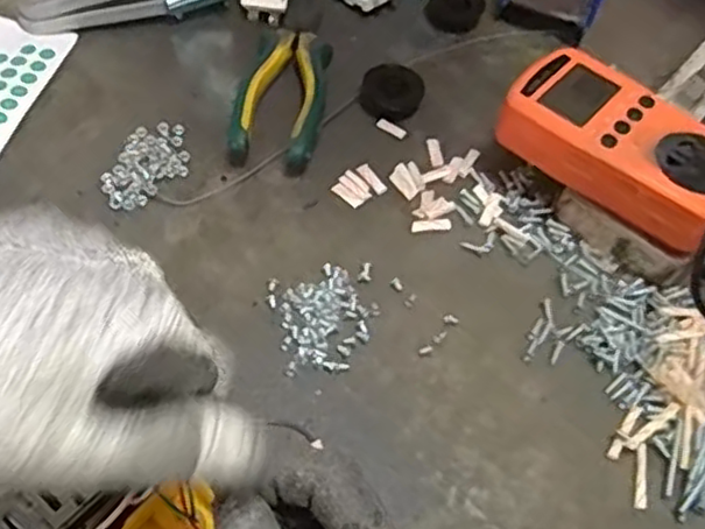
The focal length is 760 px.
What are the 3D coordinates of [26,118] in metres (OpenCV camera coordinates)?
(-0.196, -0.088, 0.444)

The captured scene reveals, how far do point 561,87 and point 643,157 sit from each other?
60 millimetres

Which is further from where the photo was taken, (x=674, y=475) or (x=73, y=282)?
(x=674, y=475)

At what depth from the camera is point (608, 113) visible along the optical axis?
0.41 metres

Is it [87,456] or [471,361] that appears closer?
[87,456]

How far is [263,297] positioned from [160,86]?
0.17 meters

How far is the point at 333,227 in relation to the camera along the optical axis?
0.43 metres

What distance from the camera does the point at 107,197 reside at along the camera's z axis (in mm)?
420

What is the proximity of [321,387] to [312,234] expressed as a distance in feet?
0.30

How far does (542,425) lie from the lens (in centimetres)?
37.5

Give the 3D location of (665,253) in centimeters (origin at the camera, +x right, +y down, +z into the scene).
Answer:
(16.6, -0.6, 41.0)

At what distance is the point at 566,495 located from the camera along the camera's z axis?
35.8cm

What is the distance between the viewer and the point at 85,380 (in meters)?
0.20

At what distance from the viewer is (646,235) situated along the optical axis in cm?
41.2

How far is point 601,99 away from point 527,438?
0.611 ft

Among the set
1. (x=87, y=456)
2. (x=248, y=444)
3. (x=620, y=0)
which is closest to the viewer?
(x=87, y=456)

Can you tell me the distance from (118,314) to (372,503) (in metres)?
0.10

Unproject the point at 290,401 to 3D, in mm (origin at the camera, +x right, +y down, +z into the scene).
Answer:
(-30, 67, 366)

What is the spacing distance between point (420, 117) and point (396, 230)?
3.62 inches

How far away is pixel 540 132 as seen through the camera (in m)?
0.41

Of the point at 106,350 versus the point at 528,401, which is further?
the point at 528,401

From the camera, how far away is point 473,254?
0.43 meters

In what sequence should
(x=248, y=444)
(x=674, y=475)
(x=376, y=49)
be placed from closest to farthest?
(x=248, y=444) < (x=674, y=475) < (x=376, y=49)
